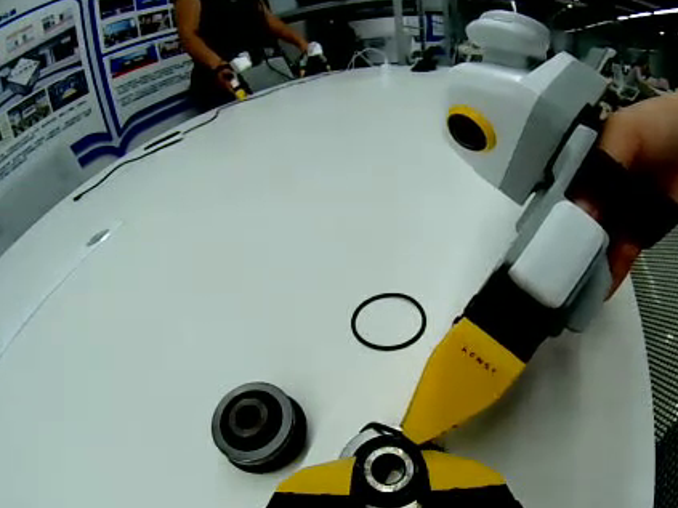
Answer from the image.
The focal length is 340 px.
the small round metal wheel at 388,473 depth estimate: 4.4 inches
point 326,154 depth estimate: 17.8 inches
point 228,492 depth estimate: 4.9 inches
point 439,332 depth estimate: 7.1 inches
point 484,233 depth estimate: 9.9 inches
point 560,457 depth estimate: 4.2 inches
